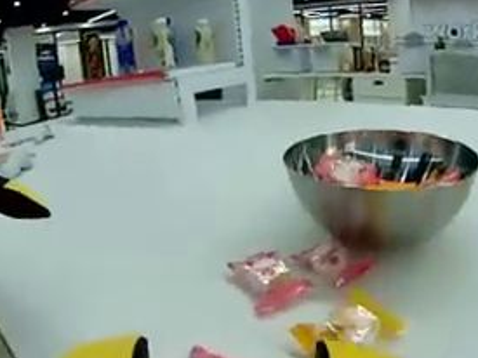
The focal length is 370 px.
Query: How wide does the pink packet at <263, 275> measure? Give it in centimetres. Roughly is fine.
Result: 4cm
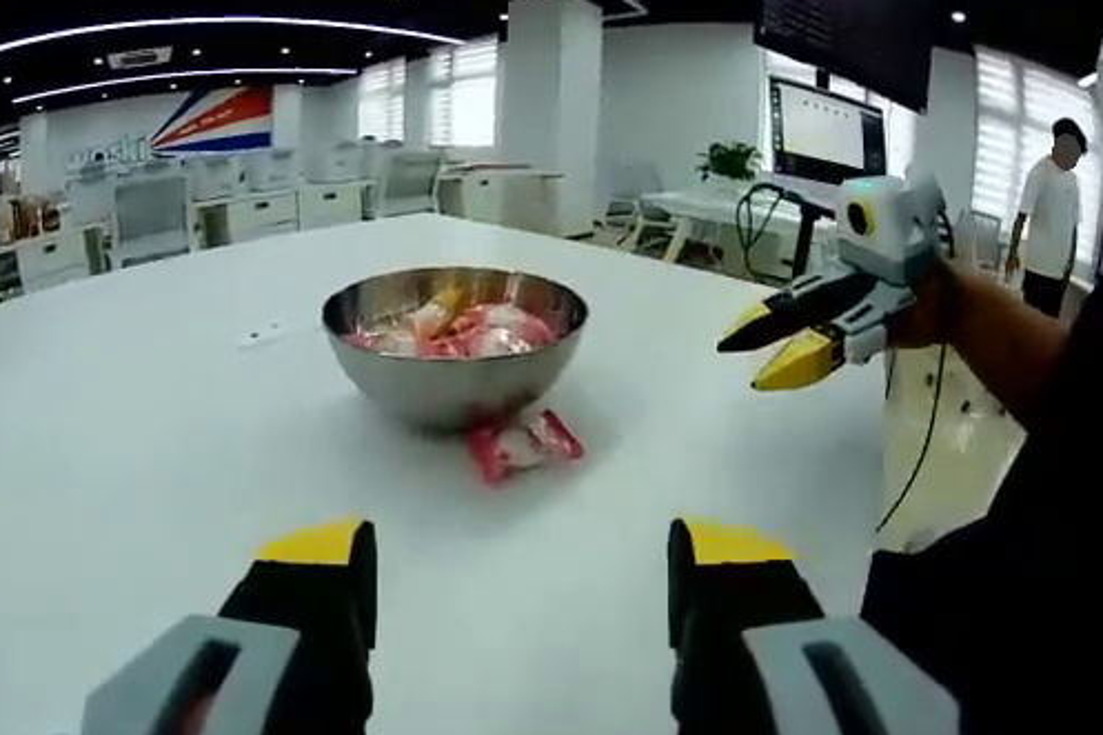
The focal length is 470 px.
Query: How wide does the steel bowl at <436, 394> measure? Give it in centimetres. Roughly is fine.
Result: 16cm
